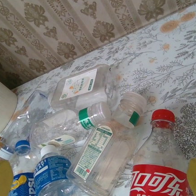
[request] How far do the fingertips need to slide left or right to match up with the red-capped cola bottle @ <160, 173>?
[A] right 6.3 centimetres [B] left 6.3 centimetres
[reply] [A]
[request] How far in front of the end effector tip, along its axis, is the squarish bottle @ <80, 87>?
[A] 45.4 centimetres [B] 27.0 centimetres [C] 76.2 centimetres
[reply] [B]
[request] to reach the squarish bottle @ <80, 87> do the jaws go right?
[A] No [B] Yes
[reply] [A]
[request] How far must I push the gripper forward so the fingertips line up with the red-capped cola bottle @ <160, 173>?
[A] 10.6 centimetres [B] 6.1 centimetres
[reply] [B]
